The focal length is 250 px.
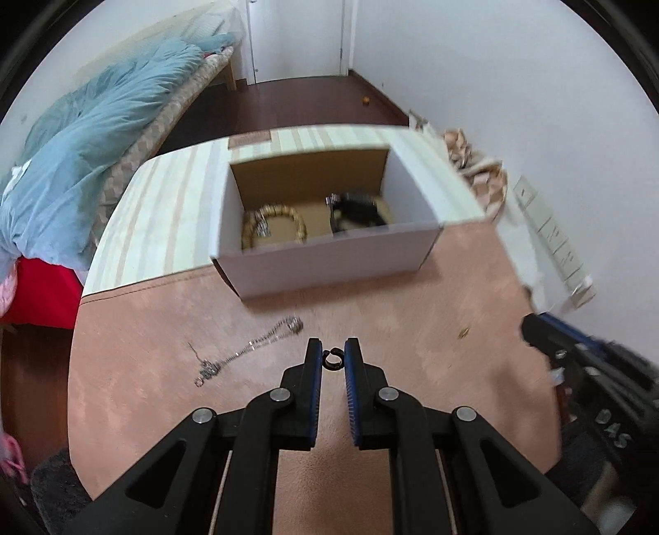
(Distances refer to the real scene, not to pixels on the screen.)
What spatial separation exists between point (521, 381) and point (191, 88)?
1.273 m

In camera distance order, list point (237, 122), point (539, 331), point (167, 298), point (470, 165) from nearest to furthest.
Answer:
point (539, 331) → point (167, 298) → point (470, 165) → point (237, 122)

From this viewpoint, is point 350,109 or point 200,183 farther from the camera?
point 350,109

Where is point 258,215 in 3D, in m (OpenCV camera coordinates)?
(-0.082, -0.071, 0.269)

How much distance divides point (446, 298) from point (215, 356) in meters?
0.226

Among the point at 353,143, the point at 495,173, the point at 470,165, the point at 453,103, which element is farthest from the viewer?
the point at 453,103

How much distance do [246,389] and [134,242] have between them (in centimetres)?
24.8

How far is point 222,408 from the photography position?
0.178 metres

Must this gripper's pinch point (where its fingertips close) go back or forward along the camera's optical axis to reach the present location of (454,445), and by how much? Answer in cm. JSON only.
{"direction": "back", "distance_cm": 7.6}

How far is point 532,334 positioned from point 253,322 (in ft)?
0.718

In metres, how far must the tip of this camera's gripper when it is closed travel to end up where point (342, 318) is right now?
0.093

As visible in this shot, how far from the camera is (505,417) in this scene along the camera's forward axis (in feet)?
0.568

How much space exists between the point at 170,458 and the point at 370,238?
17.6 centimetres

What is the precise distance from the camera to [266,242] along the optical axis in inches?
10.13

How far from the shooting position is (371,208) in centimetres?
25.1

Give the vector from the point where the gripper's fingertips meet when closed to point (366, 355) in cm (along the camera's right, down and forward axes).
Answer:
(3.0, 3.0, 7.6)

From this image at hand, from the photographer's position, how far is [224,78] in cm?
159.5

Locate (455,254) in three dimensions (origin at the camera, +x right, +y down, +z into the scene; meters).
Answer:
(0.142, -0.029, 0.262)

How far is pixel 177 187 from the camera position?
0.311 m

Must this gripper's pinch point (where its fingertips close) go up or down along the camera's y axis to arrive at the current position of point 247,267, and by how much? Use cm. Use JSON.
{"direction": "up", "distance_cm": 4.3}

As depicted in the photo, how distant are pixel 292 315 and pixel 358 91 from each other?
6.793 feet

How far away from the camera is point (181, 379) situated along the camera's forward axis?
187 millimetres

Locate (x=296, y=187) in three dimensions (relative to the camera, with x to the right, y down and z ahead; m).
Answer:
(-0.039, -0.103, 0.269)

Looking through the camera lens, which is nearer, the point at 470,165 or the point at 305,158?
the point at 305,158

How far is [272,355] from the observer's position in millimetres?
204

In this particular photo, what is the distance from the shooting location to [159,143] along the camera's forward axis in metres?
0.512

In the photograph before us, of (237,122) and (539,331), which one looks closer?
(539,331)
